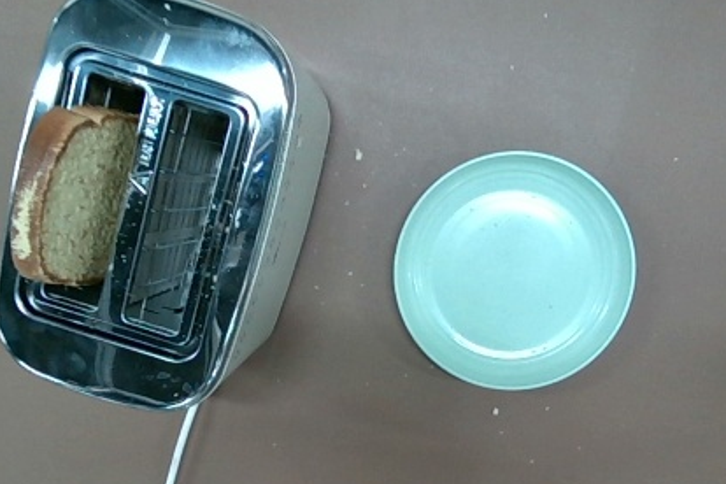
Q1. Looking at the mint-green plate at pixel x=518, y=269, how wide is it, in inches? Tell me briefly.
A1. It's about 8 inches across.

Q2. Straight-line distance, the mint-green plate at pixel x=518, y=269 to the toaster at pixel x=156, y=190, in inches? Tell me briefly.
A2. Estimated: 12 inches.

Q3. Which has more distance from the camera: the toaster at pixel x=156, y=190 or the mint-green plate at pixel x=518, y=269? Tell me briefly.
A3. The mint-green plate is more distant.

